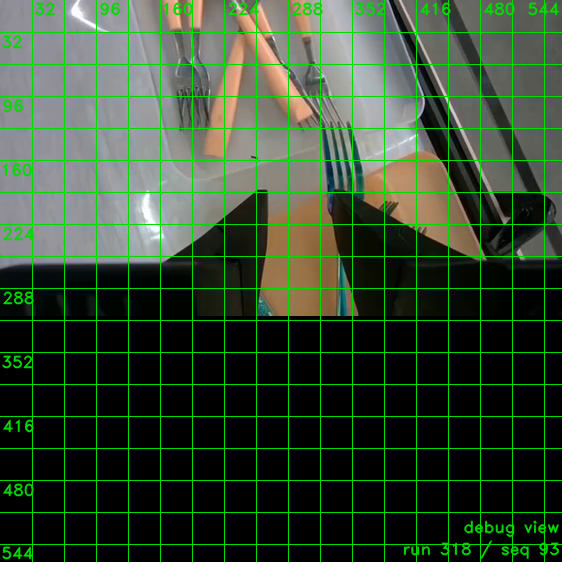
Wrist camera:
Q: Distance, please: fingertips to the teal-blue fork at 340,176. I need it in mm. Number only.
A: 87
